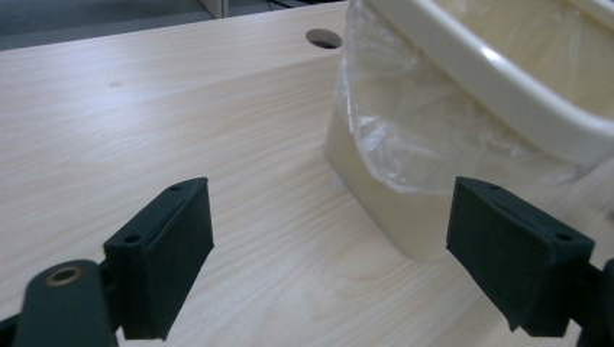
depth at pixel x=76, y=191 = 219 millimetres
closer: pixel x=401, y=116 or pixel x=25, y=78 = pixel x=401, y=116
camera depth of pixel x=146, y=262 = 62 millimetres
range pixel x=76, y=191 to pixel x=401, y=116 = 225 millimetres
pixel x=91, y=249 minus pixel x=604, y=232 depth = -90 millimetres
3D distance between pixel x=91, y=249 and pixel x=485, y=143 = 233 millimetres
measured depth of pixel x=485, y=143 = 139 millimetres
